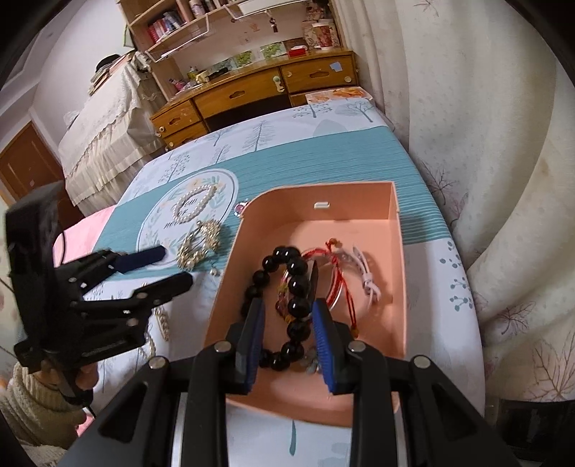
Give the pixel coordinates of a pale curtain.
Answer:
(485, 125)

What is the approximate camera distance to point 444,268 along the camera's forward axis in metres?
0.156

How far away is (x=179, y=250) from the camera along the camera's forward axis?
10.12 inches

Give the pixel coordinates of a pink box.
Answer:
[397, 251]

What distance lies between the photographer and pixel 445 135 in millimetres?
270

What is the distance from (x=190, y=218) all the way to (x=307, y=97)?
75.8cm

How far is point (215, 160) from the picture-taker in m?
0.384

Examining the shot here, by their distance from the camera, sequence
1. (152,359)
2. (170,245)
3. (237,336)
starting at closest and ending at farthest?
(152,359) → (237,336) → (170,245)

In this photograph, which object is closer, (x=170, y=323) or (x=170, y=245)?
(x=170, y=323)

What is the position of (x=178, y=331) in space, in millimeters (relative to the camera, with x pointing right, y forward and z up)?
(-115, 196, -87)

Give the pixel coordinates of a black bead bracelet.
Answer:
[294,284]

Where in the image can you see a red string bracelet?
(337, 273)

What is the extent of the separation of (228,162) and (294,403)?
36.8 cm

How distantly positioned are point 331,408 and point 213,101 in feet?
4.149

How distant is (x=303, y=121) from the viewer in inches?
14.95

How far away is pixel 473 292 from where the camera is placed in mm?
167

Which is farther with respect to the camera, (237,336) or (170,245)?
(170,245)

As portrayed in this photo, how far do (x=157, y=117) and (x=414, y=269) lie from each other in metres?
1.449

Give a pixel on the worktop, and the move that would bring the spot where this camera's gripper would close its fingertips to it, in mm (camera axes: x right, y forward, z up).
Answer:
(423, 200), offset (144, 70, 86)

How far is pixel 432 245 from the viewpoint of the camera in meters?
0.171

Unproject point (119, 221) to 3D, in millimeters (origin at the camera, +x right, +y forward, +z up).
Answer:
(-391, 395, 59)

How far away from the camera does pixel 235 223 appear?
0.853 ft
